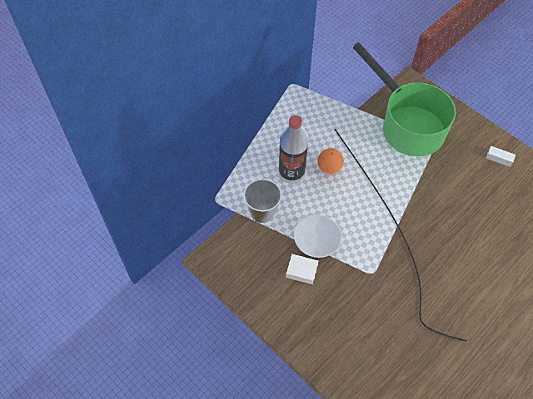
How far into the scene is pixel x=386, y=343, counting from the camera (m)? Approx. 1.38 m.
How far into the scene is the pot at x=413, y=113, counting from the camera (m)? Approx. 1.70 m.
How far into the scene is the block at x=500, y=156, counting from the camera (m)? Approx. 1.61 m.
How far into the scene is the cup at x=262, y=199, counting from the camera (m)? Approx. 1.55 m.
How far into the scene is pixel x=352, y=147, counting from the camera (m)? Approx. 1.65 m.
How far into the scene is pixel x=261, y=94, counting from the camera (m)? Approx. 2.04 m.
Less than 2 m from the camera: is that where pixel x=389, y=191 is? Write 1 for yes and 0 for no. 1
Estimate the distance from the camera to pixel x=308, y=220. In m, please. Approx. 1.51 m.
